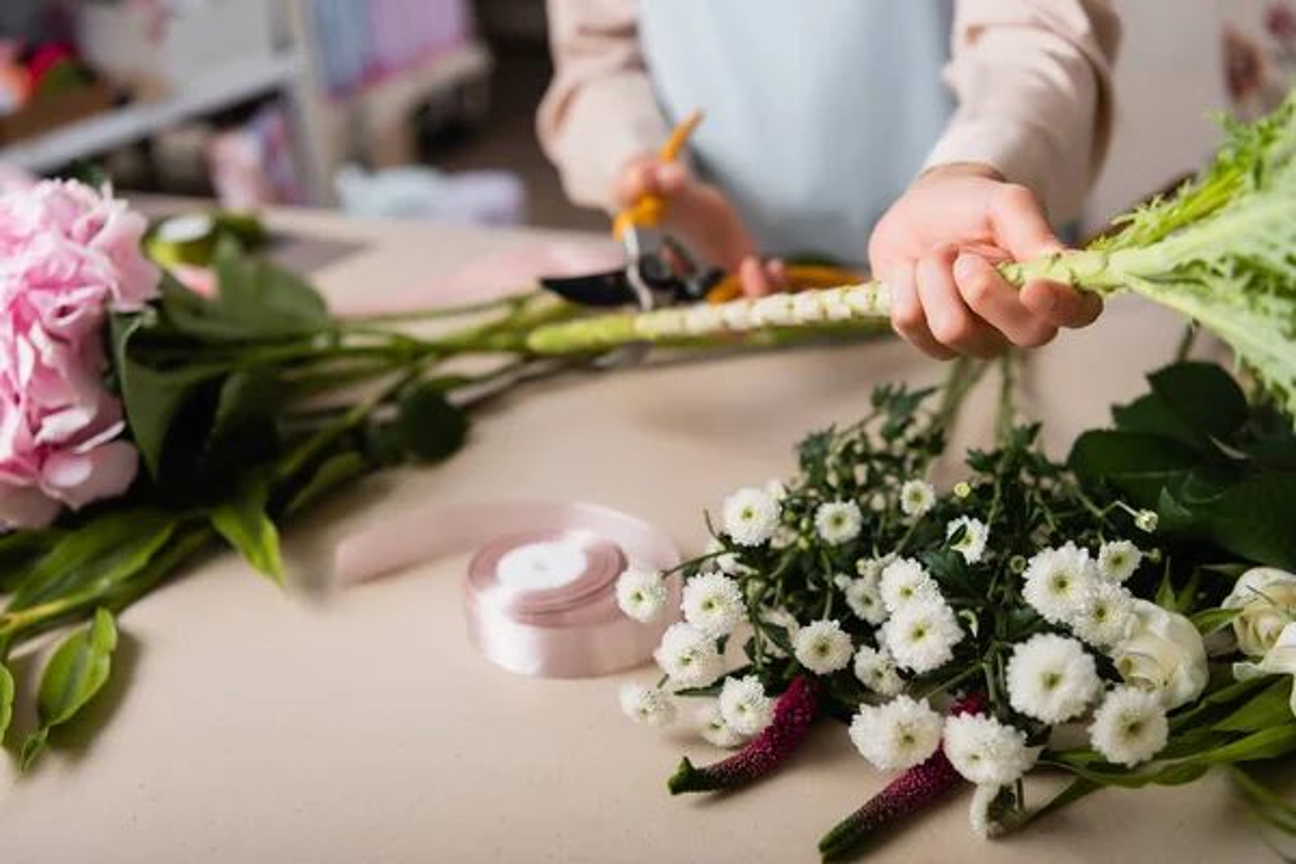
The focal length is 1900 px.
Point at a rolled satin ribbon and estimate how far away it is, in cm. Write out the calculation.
Pixel: (534, 579)
Edge pixels: (344, 541), (677, 610)
Apparent size = √((677 - 344)² + (610 - 541)²) = 340 px
Physical size ≈ 16.1 cm
Depth = focal length · physical size / apparent size = 1900 · 16.1 / 340 = 90.0 cm
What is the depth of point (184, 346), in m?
1.016
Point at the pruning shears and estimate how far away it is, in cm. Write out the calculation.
Pixel: (668, 262)
Edge pixels: (541, 279), (858, 275)
Apparent size = √((858 - 541)² + (279 - 275)²) = 317 px
Physical size ≈ 18.0 cm
Depth = focal length · physical size / apparent size = 1900 · 18.0 / 317 = 107.9 cm
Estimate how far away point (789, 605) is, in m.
0.821
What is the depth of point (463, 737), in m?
0.835
